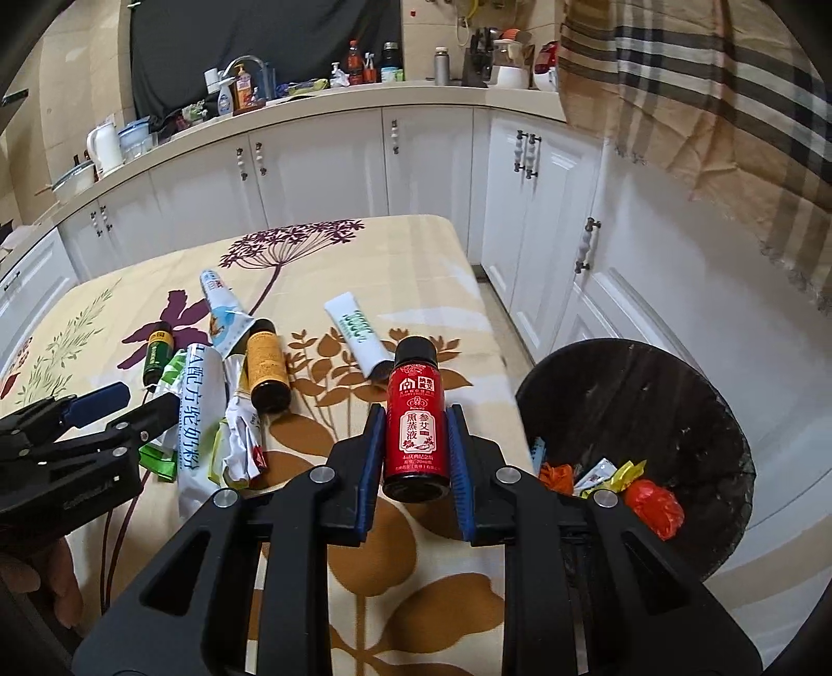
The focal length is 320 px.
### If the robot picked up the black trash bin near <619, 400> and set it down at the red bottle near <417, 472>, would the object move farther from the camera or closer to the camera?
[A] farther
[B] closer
B

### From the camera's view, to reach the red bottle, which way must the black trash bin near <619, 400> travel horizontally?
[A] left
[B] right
A

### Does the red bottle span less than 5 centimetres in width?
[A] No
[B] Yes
B

